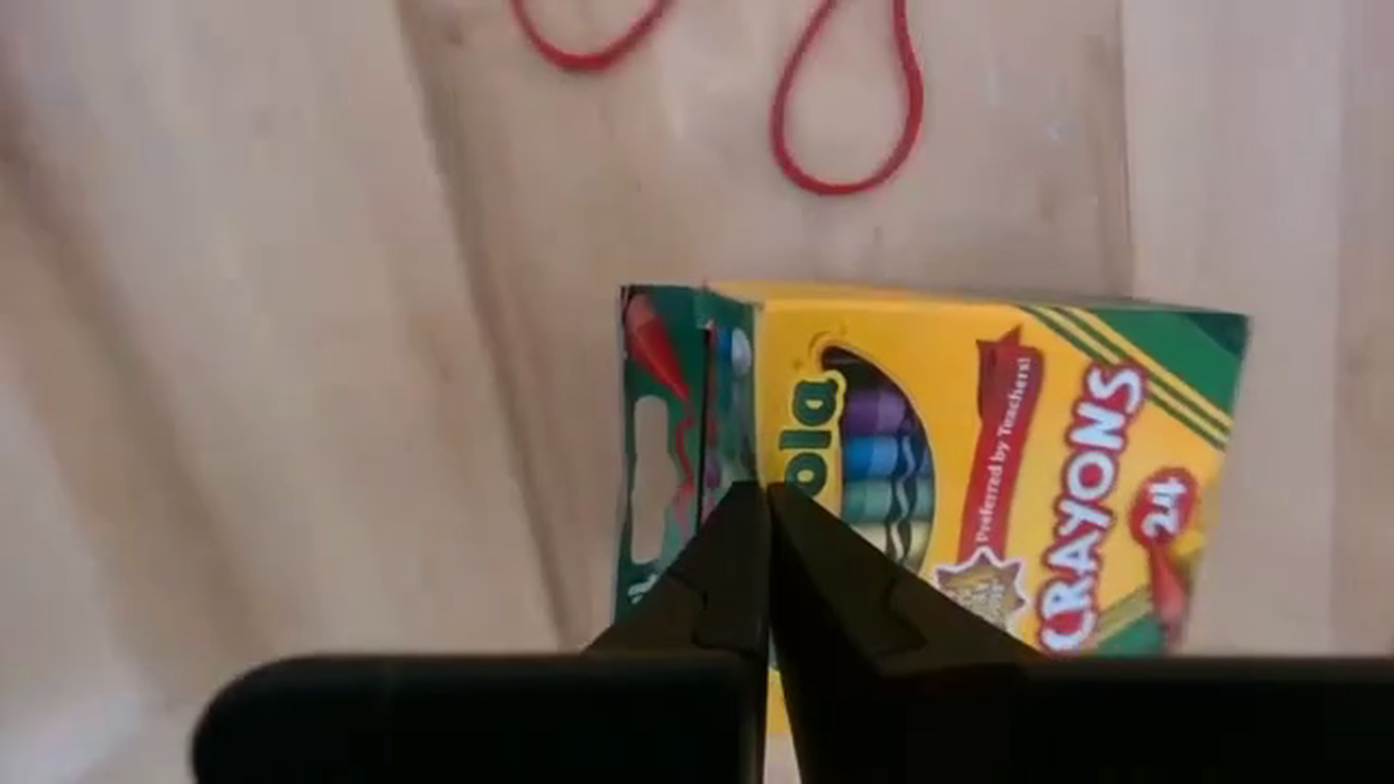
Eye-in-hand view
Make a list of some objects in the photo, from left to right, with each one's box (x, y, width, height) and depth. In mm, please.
red string: [512, 0, 161, 72]; 133 mm
yellow crayon box: [616, 283, 632, 373]; 118 mm
red string: [769, 0, 155, 196]; 136 mm

